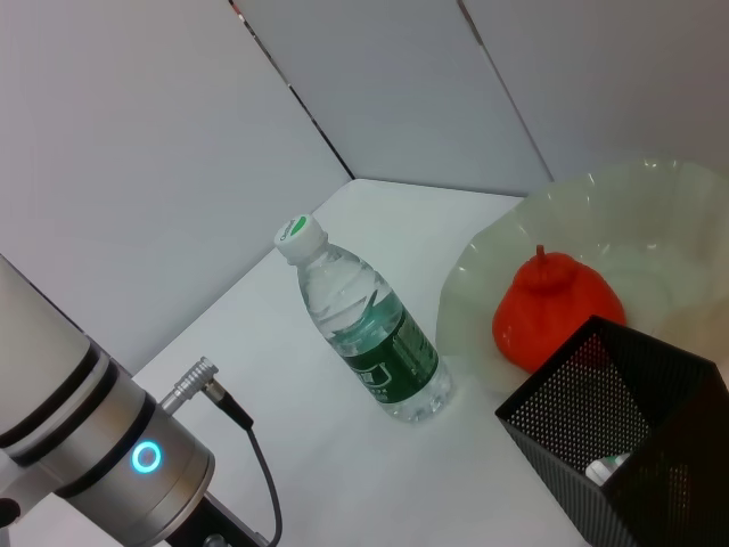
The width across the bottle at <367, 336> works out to 5.9 centimetres.
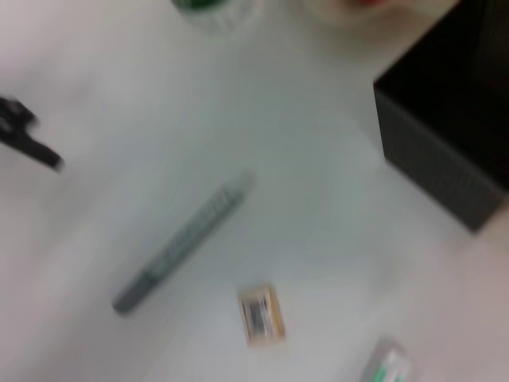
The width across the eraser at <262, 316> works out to 2.4 centimetres.
